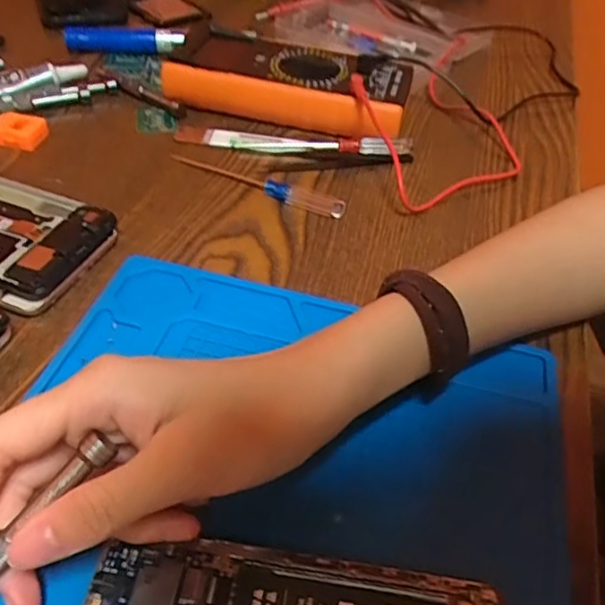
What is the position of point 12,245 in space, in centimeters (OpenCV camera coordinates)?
(-15.4, -3.0, 31.7)

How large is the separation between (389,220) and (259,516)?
0.692 feet

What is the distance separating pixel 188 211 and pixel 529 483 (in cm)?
24.1

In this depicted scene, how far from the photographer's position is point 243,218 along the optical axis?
363 millimetres

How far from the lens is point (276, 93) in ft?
1.418

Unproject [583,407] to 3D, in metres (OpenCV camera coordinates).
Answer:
(0.129, 0.048, 0.274)

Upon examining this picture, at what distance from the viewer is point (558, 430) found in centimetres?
26.8

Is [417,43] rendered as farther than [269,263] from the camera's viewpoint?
Yes

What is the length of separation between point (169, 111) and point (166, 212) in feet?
0.395

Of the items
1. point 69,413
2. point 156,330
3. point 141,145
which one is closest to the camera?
point 69,413

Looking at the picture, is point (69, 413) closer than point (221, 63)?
Yes

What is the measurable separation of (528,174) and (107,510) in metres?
0.359

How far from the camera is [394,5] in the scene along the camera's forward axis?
605mm

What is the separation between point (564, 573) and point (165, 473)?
0.157 m

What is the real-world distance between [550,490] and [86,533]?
18.4cm

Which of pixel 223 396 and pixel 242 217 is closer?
pixel 223 396

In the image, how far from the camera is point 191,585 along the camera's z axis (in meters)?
0.204

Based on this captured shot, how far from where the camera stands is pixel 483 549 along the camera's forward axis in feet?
0.771

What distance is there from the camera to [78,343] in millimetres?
284

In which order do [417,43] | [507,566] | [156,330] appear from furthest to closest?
[417,43]
[156,330]
[507,566]

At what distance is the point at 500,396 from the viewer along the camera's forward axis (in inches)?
10.98

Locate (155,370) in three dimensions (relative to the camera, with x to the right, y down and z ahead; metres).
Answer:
(-0.050, 0.023, 0.202)

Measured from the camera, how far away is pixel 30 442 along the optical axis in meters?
0.189
